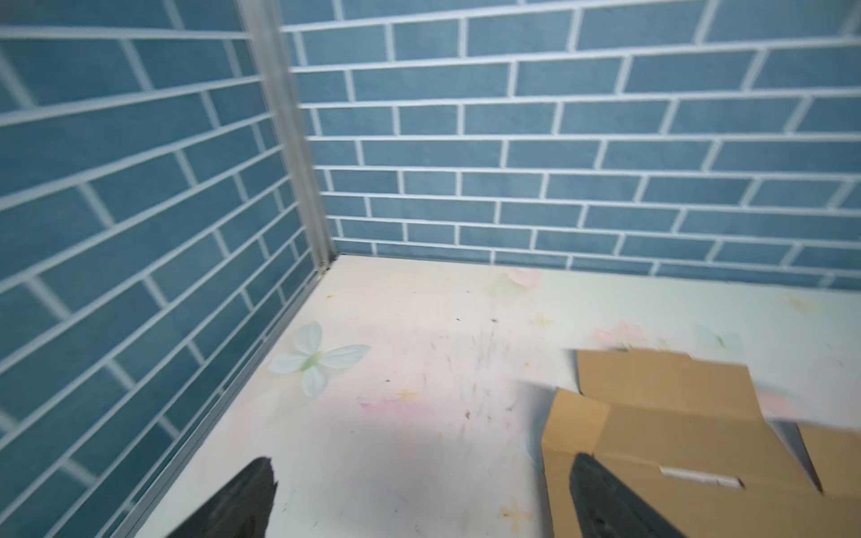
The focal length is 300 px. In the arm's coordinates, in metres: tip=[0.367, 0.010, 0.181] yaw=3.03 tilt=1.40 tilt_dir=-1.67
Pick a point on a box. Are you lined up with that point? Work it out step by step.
Box: pixel (665, 417)
Where the gripper would land if lowered straight down: below the picture
Offset right in the picture ~ 0.236 m
Offset up in the picture ~ 0.120 m
Picture right, in the arm's axes = (cos(yaw), sin(yaw)) = (cos(3.03), sin(3.03)) = (-0.994, 0.111)
Picture up, in the arm's axes = (-sin(yaw), cos(yaw)) = (-0.111, -0.994)
Move = offset right * picture right + offset up * picture up = 0.236 * (-0.994, 0.111) + 0.120 * (-0.111, -0.994) = (-0.248, -0.093) m
Goal = tip + move = (0.367, 0.010) + (-0.248, -0.093) = (0.119, -0.083) m
Distance to move = sqrt((-0.248)**2 + (-0.093)**2) = 0.265 m
Lined up (within 0.02 m)? 0.265 >= 0.02, so no
